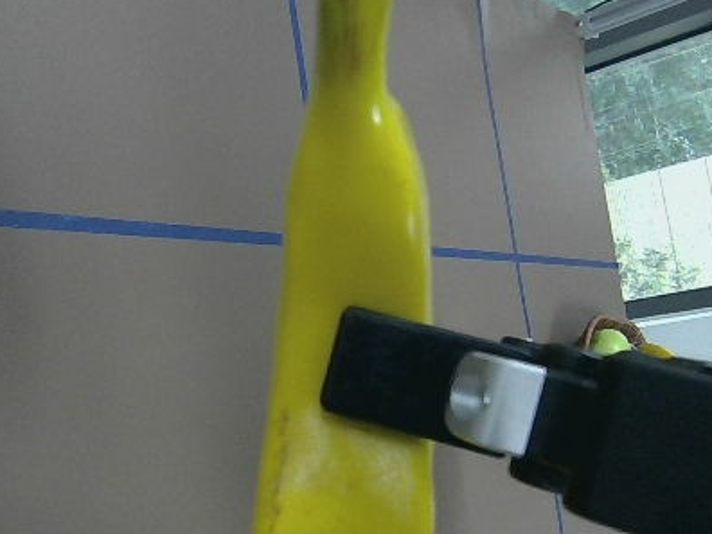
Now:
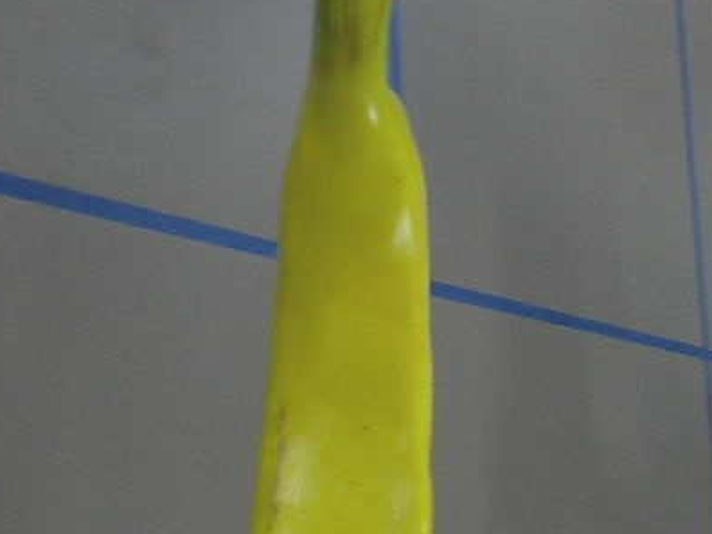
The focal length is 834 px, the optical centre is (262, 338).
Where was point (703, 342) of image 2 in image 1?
[266, 223]
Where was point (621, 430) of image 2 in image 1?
[159, 338]
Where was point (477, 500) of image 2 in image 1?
out of view
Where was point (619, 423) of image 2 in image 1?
[155, 331]
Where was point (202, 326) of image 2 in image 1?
out of view
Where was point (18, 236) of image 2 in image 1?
out of view
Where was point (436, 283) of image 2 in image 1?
out of view
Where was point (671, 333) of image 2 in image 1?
[220, 219]
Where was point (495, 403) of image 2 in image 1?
out of view
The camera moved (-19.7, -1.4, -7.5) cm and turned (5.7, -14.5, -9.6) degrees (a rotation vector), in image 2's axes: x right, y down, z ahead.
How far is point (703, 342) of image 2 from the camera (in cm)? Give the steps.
In image 1: (266, 223)
Lens distortion: small
Without the rotation = (266, 223) rotated by (-5.7, 14.5, 9.6) degrees = (493, 325)
Shift in x = 493 − 703 = -210 px
Pixels from centre = 493 − 262 = 231 px
Depth = (focal length × move right − pixels from centre × move ahead) / shift = (834 × (-19.7) − 231 × (-7.5)) / (-210) = (-16429.8 − (-1732.5)) / (-210) = -14697.3 / (-210) = 70.0 cm
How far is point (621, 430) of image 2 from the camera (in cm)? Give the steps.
In image 1: (159, 338)
Lens distortion: small
Without the rotation = (159, 338) rotated by (-5.7, 14.5, 9.6) degrees = (365, 422)
Shift in x = 365 − 621 = -256 px
Pixels from centre = 365 − 262 = 103 px
Depth = (focal length × move right − pixels from centre × move ahead) / shift = (834 × (-19.7) − 103 × (-7.5)) / (-256) = (-16429.8 − (-772.5)) / (-256) = -15657.3 / (-256) = 61.2 cm
